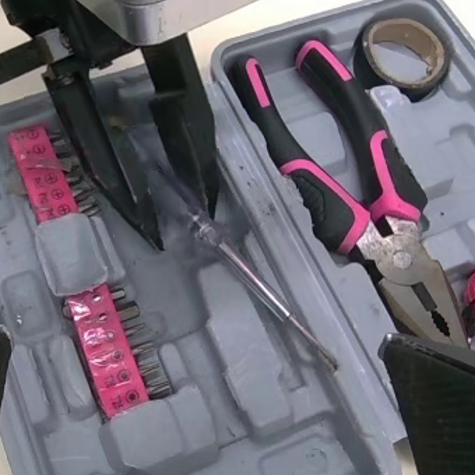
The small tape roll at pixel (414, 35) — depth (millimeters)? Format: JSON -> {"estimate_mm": 254}
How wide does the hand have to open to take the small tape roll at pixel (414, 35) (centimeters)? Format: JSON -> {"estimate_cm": 4.3}
